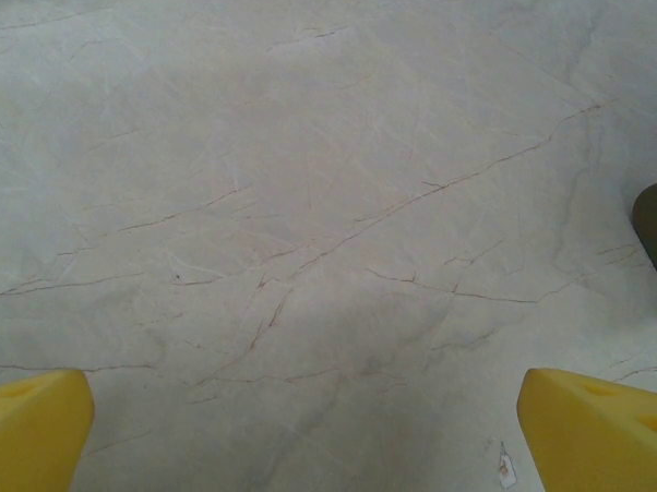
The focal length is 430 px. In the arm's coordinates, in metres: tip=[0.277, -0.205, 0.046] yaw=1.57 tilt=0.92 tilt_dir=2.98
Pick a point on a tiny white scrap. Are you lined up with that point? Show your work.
Tiny white scrap: pixel (508, 470)
Where the gripper would land, going straight down: (282, 403)
Error right in the picture ~ 0.066 m
Error up in the picture ~ -0.018 m
Picture right, in the arm's axes = (cos(yaw), sin(yaw)) = (cos(1.57), sin(1.57)) = (0.001, 1.000)
Picture up, in the arm's axes = (-sin(yaw), cos(yaw)) = (-1.000, 0.001)
Move = error right * picture right + error up * picture up = 0.066 * (0.001, 1.000) + (-0.018) * (-1.000, 0.001) = (0.018, 0.066) m
Target = tip + move = (0.277, -0.205) + (0.018, 0.066) = (0.295, -0.139) m
Length of the move = sqrt(0.018**2 + 0.066**2) = 0.068 m
Lined up (within 0.02 m)? 0.068 >= 0.02, so no
